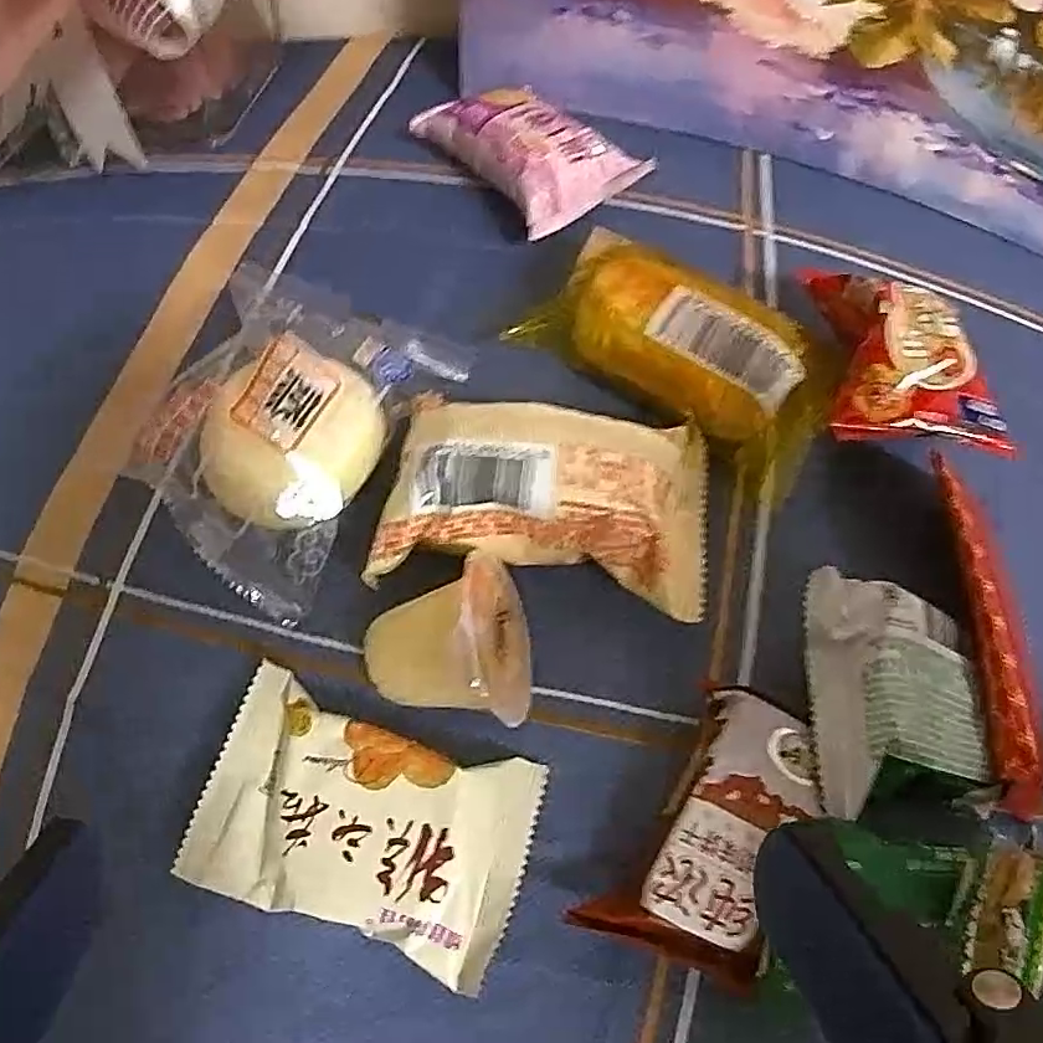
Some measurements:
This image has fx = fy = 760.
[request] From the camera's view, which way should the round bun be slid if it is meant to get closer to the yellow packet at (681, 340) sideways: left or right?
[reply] right
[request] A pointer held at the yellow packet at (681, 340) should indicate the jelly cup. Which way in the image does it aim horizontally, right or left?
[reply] left
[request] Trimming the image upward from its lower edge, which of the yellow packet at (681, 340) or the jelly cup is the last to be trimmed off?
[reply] the yellow packet
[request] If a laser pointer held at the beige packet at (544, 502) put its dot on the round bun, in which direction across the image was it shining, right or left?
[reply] left
